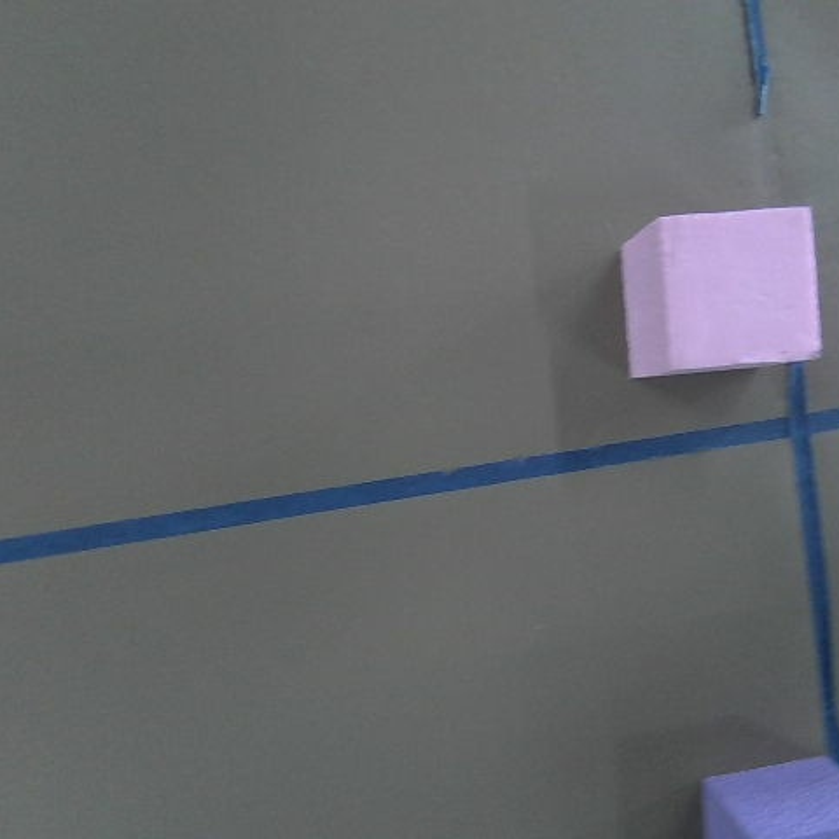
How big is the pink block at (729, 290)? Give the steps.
Physical size ≈ 8.0 cm
Edges: (624, 299), (814, 284)
Size in pixels = √((814 - 624)² + (299 - 284)²) = 191 px
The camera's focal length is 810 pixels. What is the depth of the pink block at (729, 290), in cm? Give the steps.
Depth = focal length · physical size / size in pixels = 810 · 8.0 / 191 = 33.9 cm
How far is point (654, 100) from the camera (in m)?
0.373
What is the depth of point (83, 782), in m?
0.335
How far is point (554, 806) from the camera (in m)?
0.364
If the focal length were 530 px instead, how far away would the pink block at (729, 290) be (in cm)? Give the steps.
Depth = focal length · physical size / size in pixels = 530 · 8.0 / 191 = 22.2 cm
